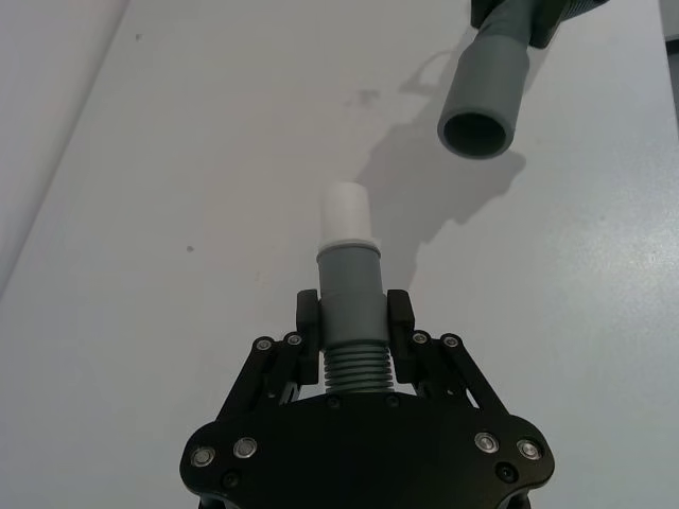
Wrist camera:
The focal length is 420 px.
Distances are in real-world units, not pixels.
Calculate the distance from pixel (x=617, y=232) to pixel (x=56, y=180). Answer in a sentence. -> I get 48.6 cm.
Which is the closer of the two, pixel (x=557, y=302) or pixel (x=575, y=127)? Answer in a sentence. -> It looks like pixel (x=557, y=302) is nearer.
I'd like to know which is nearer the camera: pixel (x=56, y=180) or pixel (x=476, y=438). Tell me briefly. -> Should be pixel (x=476, y=438).
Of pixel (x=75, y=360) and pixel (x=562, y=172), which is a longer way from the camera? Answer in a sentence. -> It's pixel (x=75, y=360).
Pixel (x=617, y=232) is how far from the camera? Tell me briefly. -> Maybe 24.8 cm.
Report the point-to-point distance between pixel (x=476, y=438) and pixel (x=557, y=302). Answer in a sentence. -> I'd say 17.0 cm.
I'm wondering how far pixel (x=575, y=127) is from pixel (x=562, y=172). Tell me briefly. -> Roughly 3.7 cm in a straight line.
